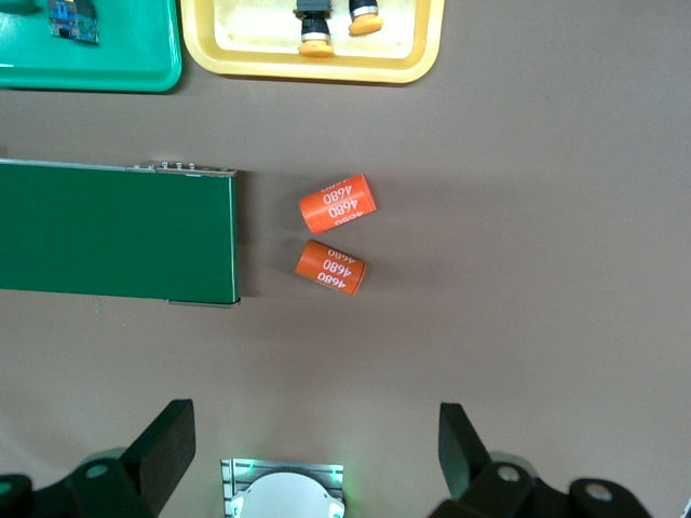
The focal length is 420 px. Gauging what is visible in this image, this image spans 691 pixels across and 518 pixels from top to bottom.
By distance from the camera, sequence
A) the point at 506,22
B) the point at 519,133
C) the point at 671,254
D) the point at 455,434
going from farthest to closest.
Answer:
the point at 671,254
the point at 519,133
the point at 506,22
the point at 455,434

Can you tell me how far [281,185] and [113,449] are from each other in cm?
52.1

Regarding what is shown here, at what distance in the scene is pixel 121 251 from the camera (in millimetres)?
469

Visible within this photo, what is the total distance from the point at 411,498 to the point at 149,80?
2.352ft

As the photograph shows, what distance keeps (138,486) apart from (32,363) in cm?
65.3

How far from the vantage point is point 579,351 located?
582mm

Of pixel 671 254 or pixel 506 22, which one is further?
pixel 671 254

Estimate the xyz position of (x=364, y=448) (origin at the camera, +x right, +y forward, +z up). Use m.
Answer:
(0.026, 0.656, -0.296)

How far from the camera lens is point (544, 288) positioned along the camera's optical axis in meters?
0.550

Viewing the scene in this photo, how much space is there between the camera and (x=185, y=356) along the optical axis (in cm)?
60.1

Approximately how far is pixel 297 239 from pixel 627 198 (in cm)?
41.0

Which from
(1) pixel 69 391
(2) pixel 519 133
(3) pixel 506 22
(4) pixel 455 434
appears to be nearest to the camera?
(4) pixel 455 434

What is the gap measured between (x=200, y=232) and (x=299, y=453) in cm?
40.3

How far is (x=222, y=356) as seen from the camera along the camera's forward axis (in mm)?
600

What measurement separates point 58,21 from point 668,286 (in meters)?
0.778

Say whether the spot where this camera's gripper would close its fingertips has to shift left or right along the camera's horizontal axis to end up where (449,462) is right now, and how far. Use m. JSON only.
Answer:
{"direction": "right", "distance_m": 0.043}

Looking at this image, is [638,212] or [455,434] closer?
[455,434]

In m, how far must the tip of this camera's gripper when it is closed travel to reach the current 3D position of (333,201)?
0.339

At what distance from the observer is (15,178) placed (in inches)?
17.39

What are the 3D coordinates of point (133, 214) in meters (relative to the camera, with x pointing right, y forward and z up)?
(-0.235, 0.454, 0.051)

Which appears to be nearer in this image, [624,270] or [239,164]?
[239,164]

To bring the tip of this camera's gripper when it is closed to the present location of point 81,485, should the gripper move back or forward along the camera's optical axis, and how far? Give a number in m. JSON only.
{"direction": "back", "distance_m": 0.064}

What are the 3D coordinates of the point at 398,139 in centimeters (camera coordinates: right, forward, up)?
(5.9, 48.8, 14.1)

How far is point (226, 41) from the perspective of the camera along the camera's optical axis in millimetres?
455

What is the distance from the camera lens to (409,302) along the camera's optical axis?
0.563 metres

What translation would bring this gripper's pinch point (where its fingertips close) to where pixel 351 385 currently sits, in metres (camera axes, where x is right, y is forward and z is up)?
(0.016, 0.449, -0.124)

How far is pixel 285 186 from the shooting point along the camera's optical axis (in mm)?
511
